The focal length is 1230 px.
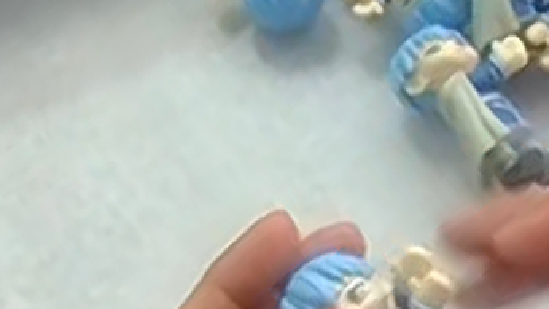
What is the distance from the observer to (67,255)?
14.52 inches

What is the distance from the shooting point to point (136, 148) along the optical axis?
391 millimetres

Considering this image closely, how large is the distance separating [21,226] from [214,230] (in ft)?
0.196

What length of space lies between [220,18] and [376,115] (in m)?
0.069

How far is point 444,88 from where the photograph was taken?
0.361 meters

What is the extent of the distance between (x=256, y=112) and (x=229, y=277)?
0.380 feet

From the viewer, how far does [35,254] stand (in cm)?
37.1

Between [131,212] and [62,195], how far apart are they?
0.93 inches

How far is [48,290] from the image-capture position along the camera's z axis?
0.363 meters

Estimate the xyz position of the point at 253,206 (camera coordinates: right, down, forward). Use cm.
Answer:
(-0.6, 1.6, 37.4)

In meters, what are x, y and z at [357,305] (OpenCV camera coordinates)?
(0.019, 0.034, 0.279)

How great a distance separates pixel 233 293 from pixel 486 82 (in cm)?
11.4

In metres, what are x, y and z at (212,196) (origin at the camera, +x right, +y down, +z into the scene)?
(-0.019, 0.013, 0.377)

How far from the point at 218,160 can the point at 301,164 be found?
2.6 cm

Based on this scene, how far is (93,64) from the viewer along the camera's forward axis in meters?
0.414

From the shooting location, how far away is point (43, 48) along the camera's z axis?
1.386ft

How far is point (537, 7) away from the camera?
385mm

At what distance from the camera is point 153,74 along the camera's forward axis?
1.342 feet
